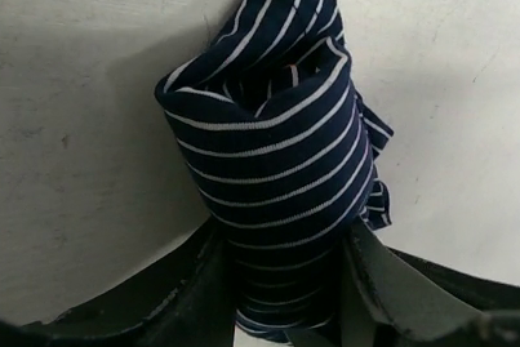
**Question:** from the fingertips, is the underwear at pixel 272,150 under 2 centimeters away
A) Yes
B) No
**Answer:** B

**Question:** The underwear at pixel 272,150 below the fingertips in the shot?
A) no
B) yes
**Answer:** A

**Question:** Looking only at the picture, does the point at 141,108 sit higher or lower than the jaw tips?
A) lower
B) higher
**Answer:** B

